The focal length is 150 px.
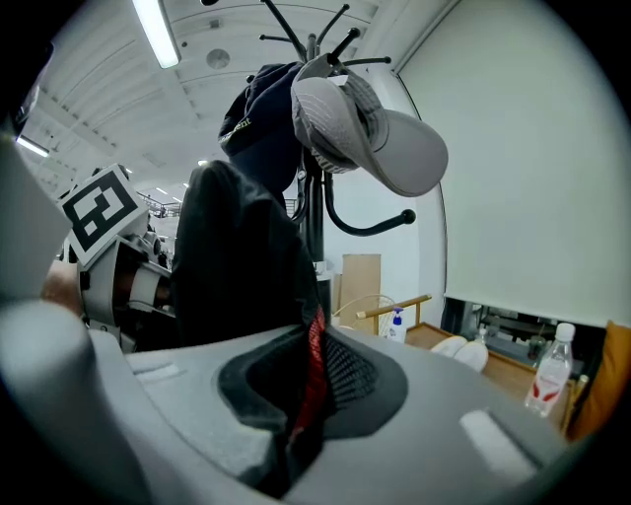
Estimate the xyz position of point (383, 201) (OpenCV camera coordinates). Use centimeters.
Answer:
(46.0, -34.4, 95.5)

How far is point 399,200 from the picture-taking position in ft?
2.605

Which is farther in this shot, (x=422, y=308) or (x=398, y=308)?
(x=422, y=308)

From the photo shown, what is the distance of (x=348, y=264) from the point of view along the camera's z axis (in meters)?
1.481

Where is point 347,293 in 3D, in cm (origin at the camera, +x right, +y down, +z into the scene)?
(31.4, 42.9, 146.6)

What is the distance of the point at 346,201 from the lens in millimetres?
1533

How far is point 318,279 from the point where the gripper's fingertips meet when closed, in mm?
73

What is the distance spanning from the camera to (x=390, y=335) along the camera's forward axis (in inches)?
17.26

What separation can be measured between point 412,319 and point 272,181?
80.7cm

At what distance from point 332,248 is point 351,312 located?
2.964ft

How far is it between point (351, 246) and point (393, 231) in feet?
1.999

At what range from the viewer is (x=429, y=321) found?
2.194 ft

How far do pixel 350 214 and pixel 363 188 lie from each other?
1.000 feet

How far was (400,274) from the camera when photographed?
2.624ft

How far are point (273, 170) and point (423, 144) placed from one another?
0.568 ft

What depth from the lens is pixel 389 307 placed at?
546 mm

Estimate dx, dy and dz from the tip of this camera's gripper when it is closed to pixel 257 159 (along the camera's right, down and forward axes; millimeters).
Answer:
(-67, -168, 56)

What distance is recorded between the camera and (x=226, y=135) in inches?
6.37

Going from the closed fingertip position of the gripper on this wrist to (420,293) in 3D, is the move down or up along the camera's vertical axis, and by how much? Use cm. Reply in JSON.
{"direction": "down", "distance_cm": 16.3}

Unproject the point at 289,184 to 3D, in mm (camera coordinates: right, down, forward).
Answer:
(-36, -88, 186)

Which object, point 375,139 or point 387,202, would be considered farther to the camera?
point 387,202

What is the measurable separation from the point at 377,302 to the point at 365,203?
2.610 ft

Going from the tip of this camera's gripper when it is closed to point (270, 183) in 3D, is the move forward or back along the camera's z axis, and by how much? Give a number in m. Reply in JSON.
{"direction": "forward", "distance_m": 0.072}

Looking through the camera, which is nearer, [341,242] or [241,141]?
[241,141]

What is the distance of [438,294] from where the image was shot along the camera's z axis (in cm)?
67.8

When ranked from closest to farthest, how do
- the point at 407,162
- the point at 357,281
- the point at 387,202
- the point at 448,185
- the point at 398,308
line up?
the point at 407,162 < the point at 398,308 < the point at 448,185 < the point at 387,202 < the point at 357,281

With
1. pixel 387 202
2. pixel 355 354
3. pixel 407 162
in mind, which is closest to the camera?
pixel 355 354
